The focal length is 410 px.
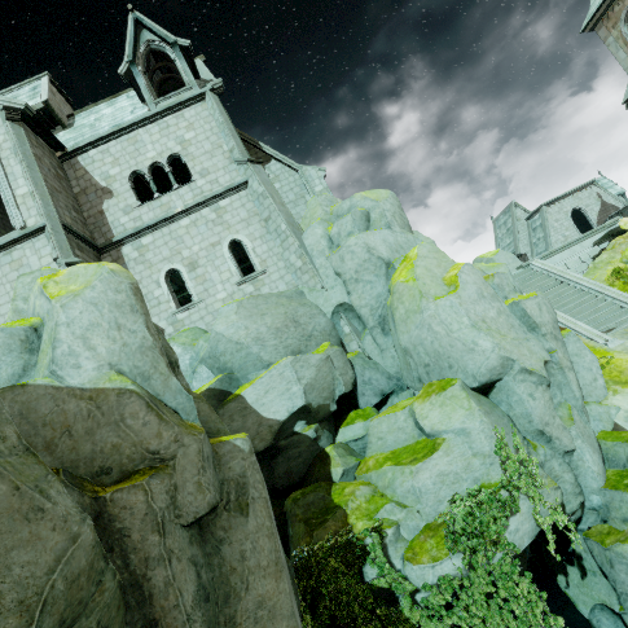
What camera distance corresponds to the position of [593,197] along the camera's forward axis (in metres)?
43.6

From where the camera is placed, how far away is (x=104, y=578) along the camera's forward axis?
4244 millimetres

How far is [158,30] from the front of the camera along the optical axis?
21.0 metres

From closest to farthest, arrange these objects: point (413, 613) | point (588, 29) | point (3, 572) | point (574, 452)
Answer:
point (3, 572) → point (413, 613) → point (574, 452) → point (588, 29)

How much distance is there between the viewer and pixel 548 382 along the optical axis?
1152cm

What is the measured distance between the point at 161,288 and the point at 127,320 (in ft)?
39.0

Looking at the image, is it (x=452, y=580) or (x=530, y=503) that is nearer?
(x=452, y=580)

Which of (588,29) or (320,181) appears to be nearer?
(320,181)

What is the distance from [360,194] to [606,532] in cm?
1392

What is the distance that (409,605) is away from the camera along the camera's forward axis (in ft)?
28.8

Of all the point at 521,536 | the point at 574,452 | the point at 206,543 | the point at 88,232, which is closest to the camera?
the point at 206,543

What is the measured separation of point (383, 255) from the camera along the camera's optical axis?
1572 cm

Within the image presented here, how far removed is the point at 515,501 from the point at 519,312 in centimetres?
575

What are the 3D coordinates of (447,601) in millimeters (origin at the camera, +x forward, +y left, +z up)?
(8901, -2874, -6208)

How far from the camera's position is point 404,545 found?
9685mm

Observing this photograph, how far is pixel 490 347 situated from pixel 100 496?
9.83 meters

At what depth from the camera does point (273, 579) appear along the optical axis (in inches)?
264

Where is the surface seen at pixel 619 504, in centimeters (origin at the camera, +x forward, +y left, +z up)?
(1111, -817, -510)

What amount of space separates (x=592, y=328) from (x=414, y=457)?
1112 cm

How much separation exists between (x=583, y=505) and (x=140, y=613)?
476 inches

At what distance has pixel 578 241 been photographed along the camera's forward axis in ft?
74.8

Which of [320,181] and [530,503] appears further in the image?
[320,181]

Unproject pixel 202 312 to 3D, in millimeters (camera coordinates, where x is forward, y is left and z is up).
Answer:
(18086, 4883, 53)
